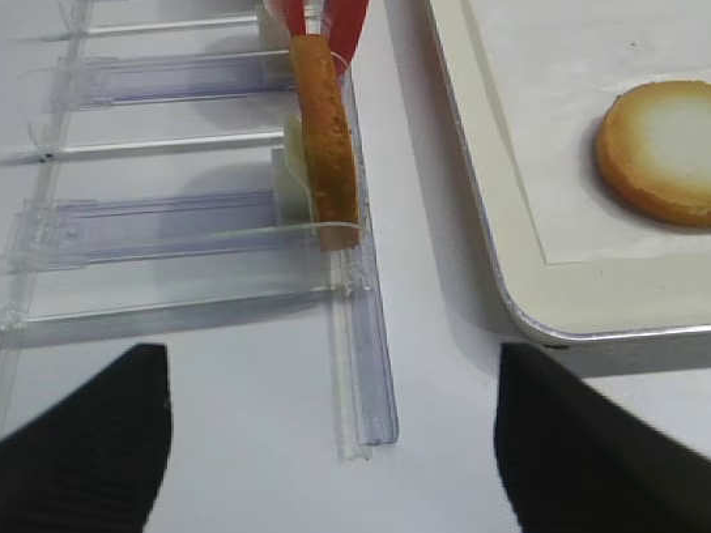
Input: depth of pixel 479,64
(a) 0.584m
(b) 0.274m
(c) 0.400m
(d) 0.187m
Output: c
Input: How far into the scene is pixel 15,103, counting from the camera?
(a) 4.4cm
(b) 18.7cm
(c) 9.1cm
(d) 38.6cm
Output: d
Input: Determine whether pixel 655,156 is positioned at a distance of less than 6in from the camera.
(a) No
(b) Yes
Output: a
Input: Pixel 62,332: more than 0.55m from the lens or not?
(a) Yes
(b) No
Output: b
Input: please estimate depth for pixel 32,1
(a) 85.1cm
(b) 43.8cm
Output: b
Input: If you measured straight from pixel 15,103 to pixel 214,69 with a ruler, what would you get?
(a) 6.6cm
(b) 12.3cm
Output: b
